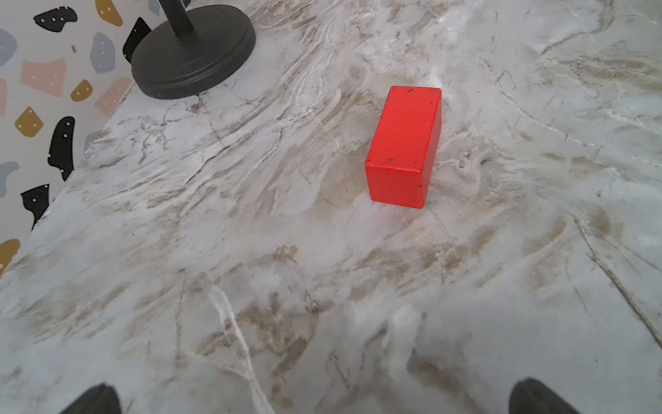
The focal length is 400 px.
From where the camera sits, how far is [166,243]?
232 mm

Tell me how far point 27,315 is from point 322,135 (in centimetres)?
19.5

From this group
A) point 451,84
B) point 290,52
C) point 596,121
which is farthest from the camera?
point 290,52

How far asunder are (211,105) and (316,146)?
0.101 metres

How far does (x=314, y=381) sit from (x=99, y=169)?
0.215 meters

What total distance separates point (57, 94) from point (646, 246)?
42.3cm

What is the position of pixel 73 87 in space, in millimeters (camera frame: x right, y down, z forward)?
(-238, -103, 354)

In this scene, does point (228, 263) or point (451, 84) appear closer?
point (228, 263)

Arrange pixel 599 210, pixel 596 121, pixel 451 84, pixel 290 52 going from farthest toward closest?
pixel 290 52 > pixel 451 84 > pixel 596 121 > pixel 599 210

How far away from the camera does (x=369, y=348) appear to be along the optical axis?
17.7cm

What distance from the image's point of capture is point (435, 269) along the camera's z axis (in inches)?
7.53

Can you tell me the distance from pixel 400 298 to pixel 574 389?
69 millimetres

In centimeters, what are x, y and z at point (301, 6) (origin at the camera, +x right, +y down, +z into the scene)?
(-2.8, -17.2, 35.6)

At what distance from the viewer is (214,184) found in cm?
25.1

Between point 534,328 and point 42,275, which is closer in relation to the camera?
point 534,328

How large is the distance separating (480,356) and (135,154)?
0.821 feet

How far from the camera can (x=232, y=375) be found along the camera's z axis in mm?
182

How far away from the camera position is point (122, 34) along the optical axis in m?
0.403

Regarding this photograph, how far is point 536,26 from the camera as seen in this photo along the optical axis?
27.4cm

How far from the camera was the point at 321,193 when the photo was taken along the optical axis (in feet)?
0.753

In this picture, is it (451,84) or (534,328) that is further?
(451,84)

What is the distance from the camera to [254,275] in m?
0.209

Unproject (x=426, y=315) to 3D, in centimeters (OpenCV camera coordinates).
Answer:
(4.1, 4.4, 18.1)
